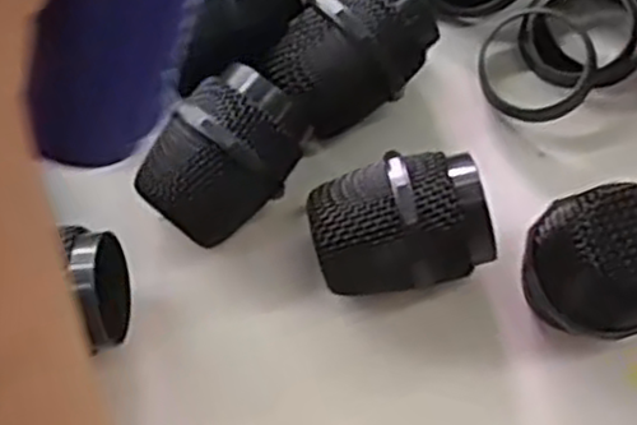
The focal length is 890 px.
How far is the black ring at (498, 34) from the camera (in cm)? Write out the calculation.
Edges: (477, 64), (597, 64)
Real size: about 4.7 cm
Apparent size = 597 - 477 = 120 px
Depth = focal length * real size / apparent size = 890 * 4.7 / 120 = 34.9 cm
